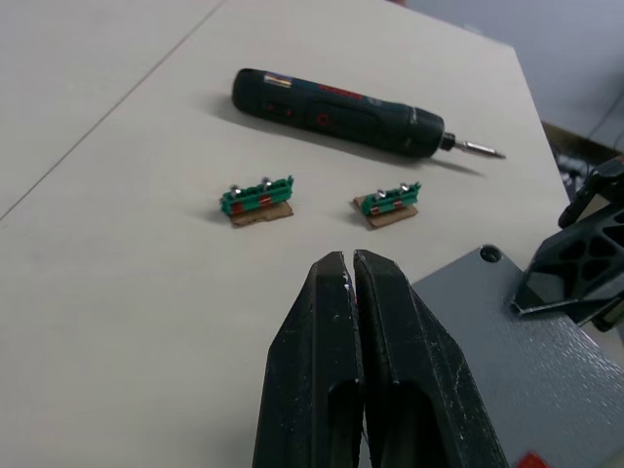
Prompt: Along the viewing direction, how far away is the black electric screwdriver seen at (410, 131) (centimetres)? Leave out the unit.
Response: 31.1

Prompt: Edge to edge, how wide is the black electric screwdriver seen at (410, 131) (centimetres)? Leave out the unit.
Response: 3.5

